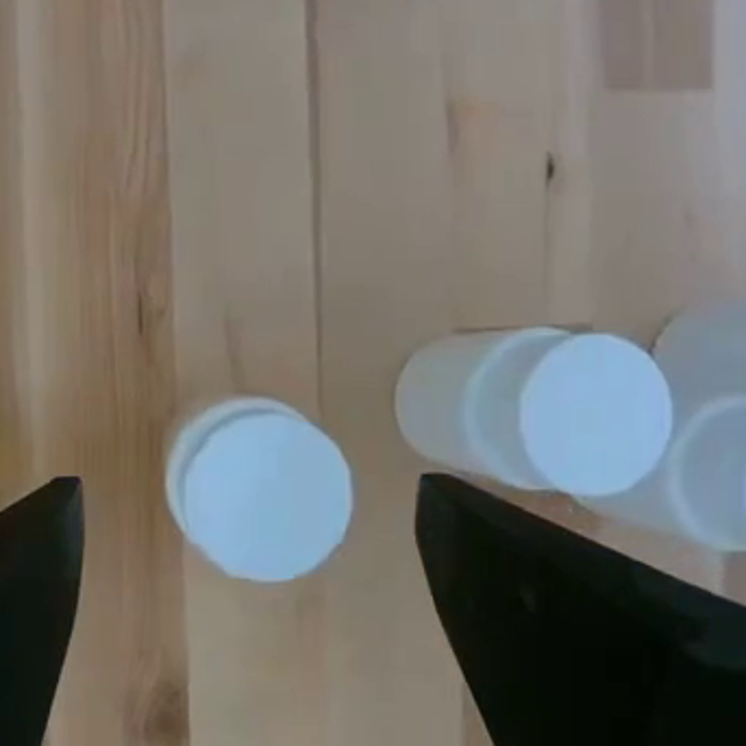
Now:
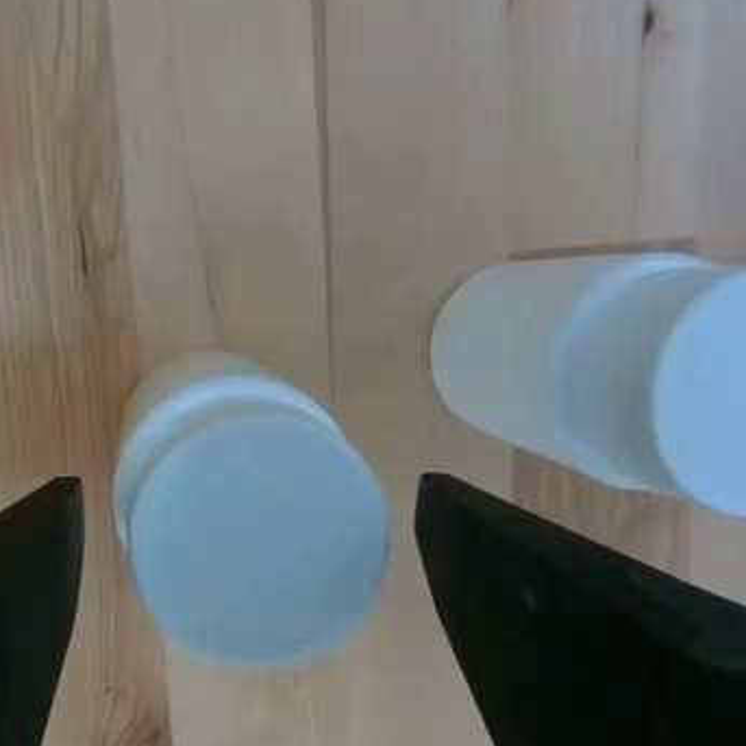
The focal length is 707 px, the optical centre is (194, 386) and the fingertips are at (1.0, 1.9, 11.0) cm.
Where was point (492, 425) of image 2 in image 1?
[436, 451]
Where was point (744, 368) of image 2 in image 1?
[581, 397]
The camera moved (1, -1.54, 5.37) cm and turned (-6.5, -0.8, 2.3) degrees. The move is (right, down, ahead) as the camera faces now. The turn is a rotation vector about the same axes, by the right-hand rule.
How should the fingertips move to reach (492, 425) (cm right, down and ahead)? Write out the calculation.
In image 1: (436, 451)
Lens distortion: small
Corrected for the turn = (436, 451) rotated by (6.5, 0.8, -2.3) degrees = (447, 361)
Disparity in y = 361 - 425 = -64 px
Pixels from centre = 361 - 386 = -25 px
Depth = (focal length · move down - pixels from centre · move ahead) / disparity = (707 · (-1.54) - (-25) · 5.37) / (-64) = (-1088.78 - (-134.25)) / (-64) = -954.53 / (-64) = 14.9 cm
Right of the camera = (x - centre x) · depth / focal length = (492 - 194) · 14.9 / 707 = 6.3 cm
Down from the camera = (y - centre y) · depth / focal length = (425 - 386) · 14.9 / 707 = 0.8 cm
From the fingertips = (right, down, depth) - fingertips = (6.3, 0.8, 14.9) - (1.0, 1.9, 11.0) = (5.3, -1.1, 3.9) cm
Between the fingers? no
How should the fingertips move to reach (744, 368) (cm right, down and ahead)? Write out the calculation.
In image 1: (581, 397)
Lens distortion: small
Corrected for the turn = (581, 397) rotated by (6.5, 0.8, -2.3) degrees = (595, 300)
Disparity in x = 595 - 744 = -149 px
Pixels from centre = 595 - 194 = 401 px
Depth = (focal length · move right - pixels from centre · move ahead) / disparity = (707 · 1 - 401 · 5.37) / (-149) = (707 - 2153.37) / (-149) = -1446.37 / (-149) = 9.7 cm
Right of the camera = (x - centre x) · depth / focal length = (744 - 194) · 9.7 / 707 = 7.5 cm
Down from the camera = (y - centre y) · depth / focal length = (368 - 386) · 9.7 / 707 = -0.2 cm
From the fingertips = (right, down, depth) - fingertips = (7.5, -0.2, 9.7) - (1.0, 1.9, 11.0) = (6.5, -2.1, -1.3) cm
Between the fingers? no
